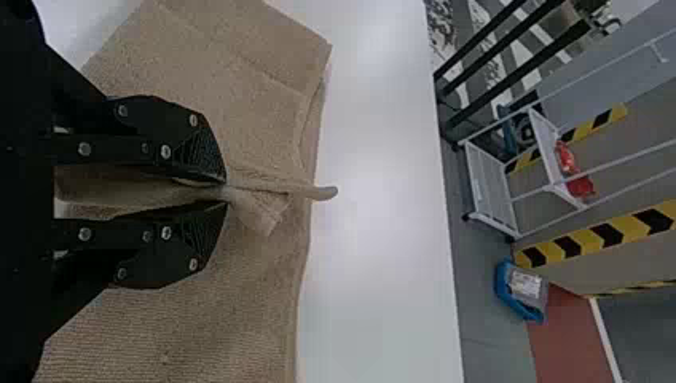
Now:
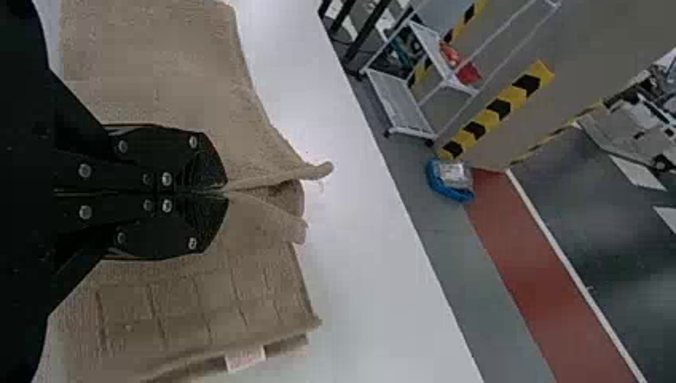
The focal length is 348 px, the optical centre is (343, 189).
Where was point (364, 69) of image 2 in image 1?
[463, 141]
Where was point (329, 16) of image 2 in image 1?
[445, 78]
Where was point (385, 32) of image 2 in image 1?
[497, 109]
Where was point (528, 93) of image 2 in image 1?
[652, 231]
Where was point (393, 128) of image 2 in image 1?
[474, 213]
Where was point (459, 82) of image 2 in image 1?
[568, 191]
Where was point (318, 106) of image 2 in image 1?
[398, 250]
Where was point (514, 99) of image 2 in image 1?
[630, 231]
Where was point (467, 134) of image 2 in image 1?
[557, 249]
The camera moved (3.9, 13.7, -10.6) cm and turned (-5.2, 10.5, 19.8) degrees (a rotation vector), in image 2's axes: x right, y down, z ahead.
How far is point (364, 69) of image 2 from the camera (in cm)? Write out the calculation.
In image 1: (463, 141)
Lens distortion: small
Corrected for the turn = (463, 141) rotated by (5.2, -10.5, -19.8) degrees = (370, 85)
Parallax in y = 85 − 69 = 16 px
Pixels from centre = 85 − 189 = -104 px
Depth = (focal length × move down − pixels from centre × move ahead) / parallax = (348 × 13.7 − (-104) × (-10.6)) / 16 = (4767.6 − 1102.4) / 16 = 3665.2 / 16 = 229.1 cm
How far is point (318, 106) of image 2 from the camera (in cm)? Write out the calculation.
In image 1: (398, 250)
Lens distortion: small
Corrected for the turn = (398, 250) rotated by (5.2, -10.5, -19.8) degrees = (346, 207)
Parallax in y = 207 − 106 = 101 px
Pixels from centre = 207 − 189 = 18 px
Depth = (focal length × move down − pixels from centre × move ahead) / parallax = (348 × 13.7 − 18 × (-10.6)) / 101 = (4767.6 − (-190.8)) / 101 = 4958.4 / 101 = 49.1 cm
